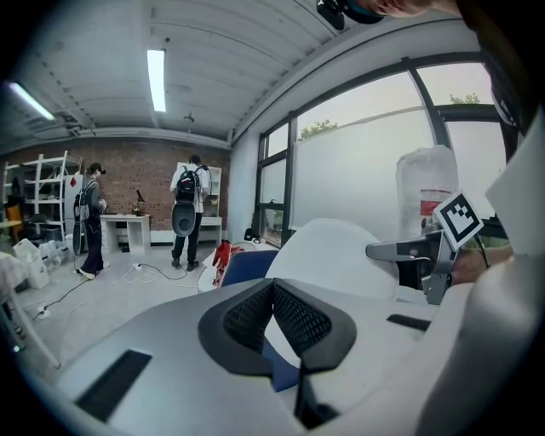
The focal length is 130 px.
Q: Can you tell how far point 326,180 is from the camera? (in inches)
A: Roughly 57.6 in.
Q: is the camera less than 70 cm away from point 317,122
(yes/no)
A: No.
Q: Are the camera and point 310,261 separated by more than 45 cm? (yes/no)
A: No.
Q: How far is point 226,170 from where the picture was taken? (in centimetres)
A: Roughly 334.5 cm.
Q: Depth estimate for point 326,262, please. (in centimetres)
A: Maybe 23.5 cm.
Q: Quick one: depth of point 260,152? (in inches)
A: Close to 103.2 in.
